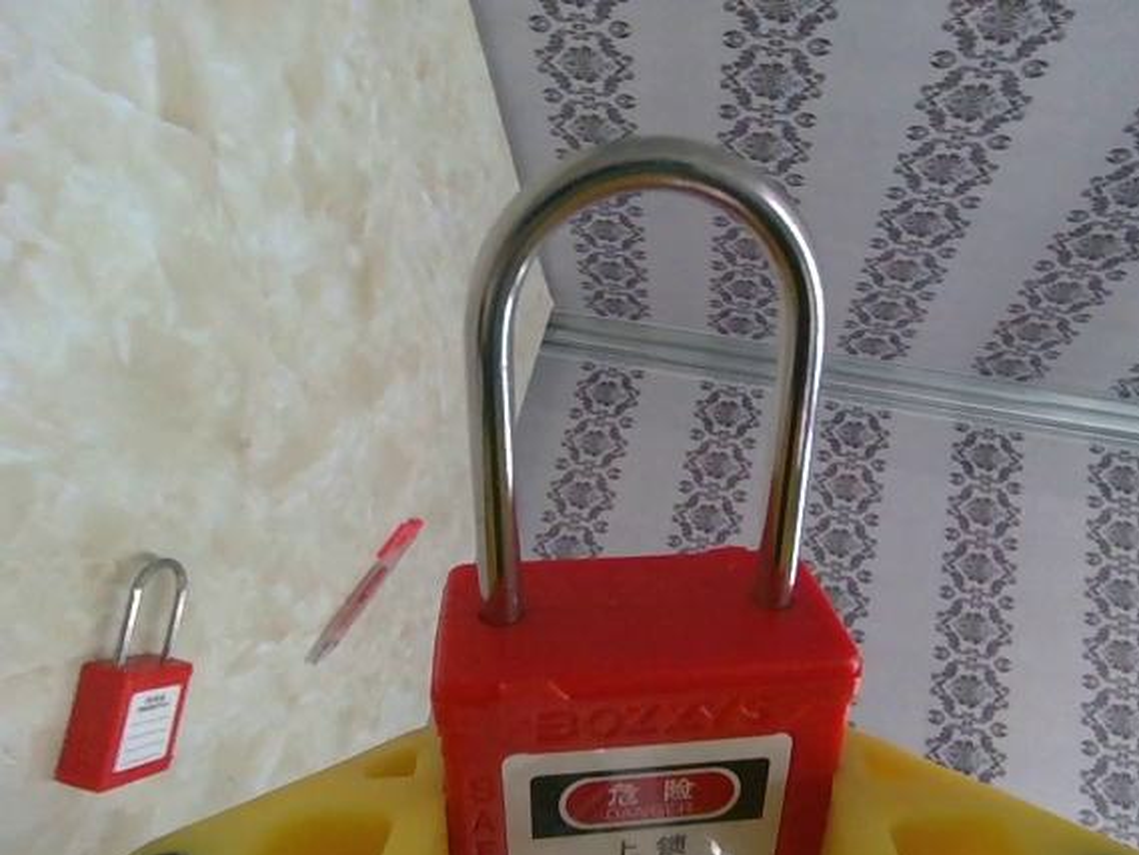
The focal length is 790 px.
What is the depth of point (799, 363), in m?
0.066
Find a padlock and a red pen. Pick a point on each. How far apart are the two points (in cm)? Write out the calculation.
Padlock: at (131, 695), depth ≈ 29.6 cm
Red pen: at (407, 531), depth ≈ 56.2 cm
Gap across the image ≈ 5.7 cm
Depth gap = 56.2 − 29.6 = 26.6 cm
Total distance = √(gap across the image² + depth gap²) = √(5.7² + 26.6²) = 27.2 cm
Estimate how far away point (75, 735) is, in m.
0.293
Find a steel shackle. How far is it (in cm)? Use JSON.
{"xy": [629, 165], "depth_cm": 5.6}
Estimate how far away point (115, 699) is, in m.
0.293
